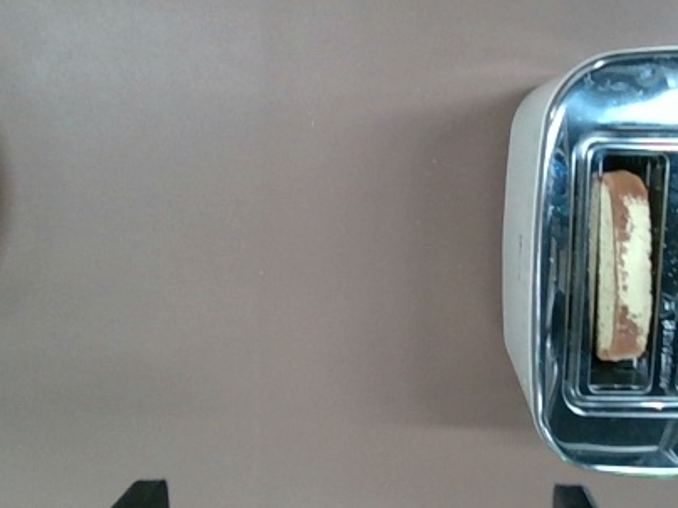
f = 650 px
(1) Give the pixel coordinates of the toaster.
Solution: <675, 260>
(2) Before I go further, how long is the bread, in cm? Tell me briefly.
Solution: Approximately 11.2 centimeters.
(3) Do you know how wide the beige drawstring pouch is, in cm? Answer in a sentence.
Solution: This image doesn't seem to have a beige drawstring pouch in it.
